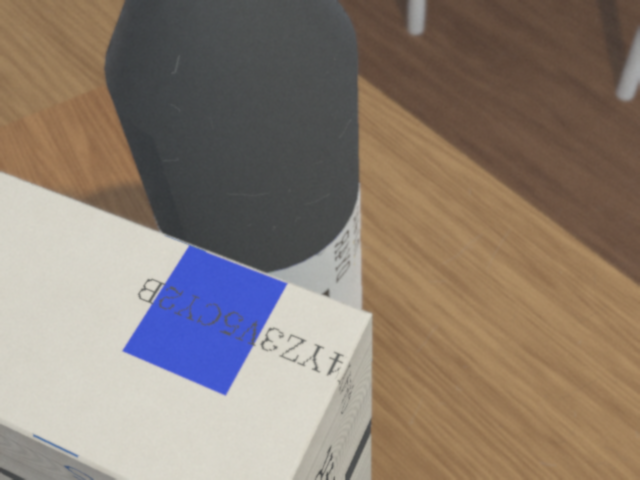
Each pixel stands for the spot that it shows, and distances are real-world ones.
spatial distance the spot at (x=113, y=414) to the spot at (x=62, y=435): 10 millimetres
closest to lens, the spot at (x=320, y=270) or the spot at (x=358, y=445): the spot at (x=358, y=445)
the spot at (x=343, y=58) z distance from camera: 289 millimetres
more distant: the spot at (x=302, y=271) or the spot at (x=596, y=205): the spot at (x=596, y=205)
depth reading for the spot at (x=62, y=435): 170 millimetres
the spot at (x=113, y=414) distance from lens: 172 millimetres
